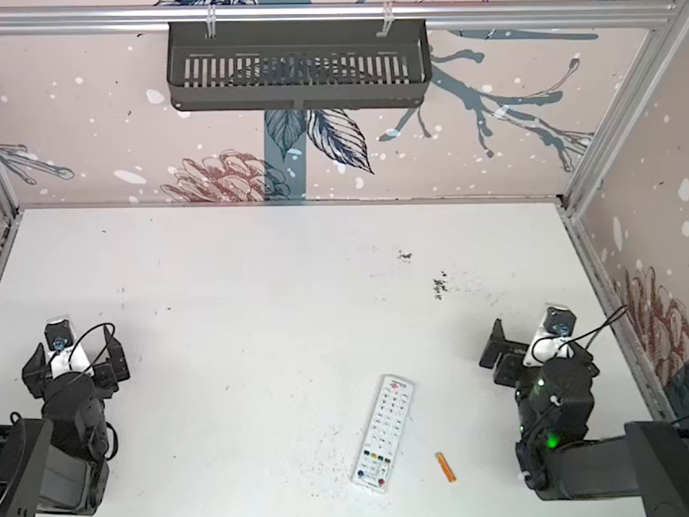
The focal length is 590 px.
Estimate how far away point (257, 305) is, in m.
1.090
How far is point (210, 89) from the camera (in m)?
0.962
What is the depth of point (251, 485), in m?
0.874
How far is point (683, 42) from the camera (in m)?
0.966
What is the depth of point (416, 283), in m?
1.116
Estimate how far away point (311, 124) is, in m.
1.167
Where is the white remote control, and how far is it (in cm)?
(376, 464), 87.0 cm
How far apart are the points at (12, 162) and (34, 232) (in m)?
0.151
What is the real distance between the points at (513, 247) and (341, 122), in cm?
42.1
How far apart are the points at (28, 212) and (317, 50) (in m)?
0.693
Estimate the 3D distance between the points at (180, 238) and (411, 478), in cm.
63.4
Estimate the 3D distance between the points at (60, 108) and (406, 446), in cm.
86.3
